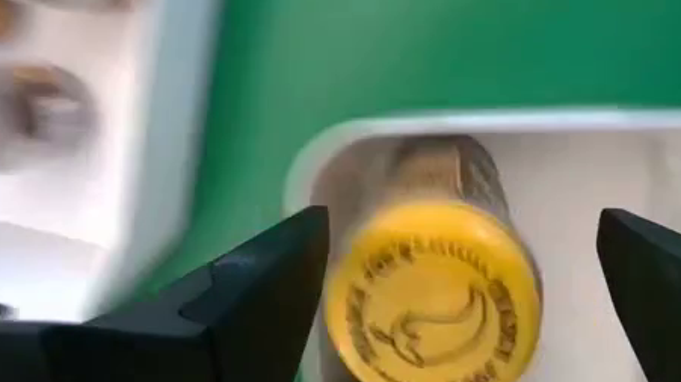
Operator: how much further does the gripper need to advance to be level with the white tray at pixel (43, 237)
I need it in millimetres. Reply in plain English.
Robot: The approach depth from the fingertips to the white tray at pixel (43, 237) is about 109 millimetres.
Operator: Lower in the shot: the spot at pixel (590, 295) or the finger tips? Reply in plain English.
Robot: The spot at pixel (590, 295) is lower in the shot.
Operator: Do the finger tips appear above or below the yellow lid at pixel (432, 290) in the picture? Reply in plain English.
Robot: The finger tips appear above the yellow lid at pixel (432, 290) in the picture.
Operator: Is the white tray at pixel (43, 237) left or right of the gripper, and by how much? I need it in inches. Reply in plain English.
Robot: The horizontal offset in the image from the tool tip to the white tray at pixel (43, 237) is 7.3 inches to the left.
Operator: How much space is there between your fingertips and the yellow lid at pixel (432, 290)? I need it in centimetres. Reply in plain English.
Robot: The gap between the jaw tips and the yellow lid at pixel (432, 290) is about 1.4 centimetres.
